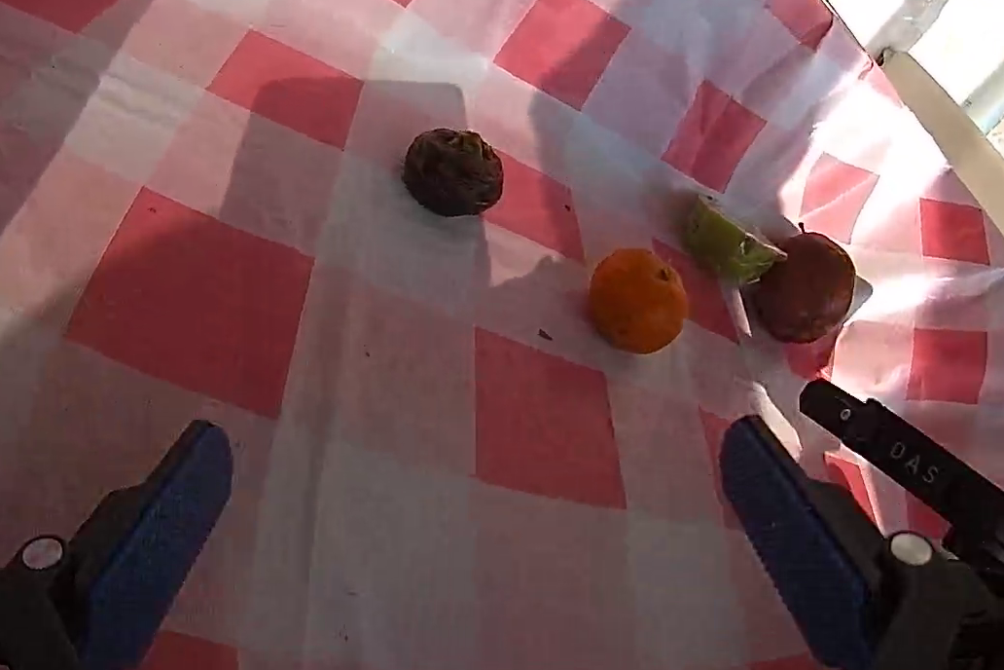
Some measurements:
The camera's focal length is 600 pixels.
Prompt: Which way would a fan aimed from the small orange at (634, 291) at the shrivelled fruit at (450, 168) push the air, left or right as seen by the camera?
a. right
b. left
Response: b

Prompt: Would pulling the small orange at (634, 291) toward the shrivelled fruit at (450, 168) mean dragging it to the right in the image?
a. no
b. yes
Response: a

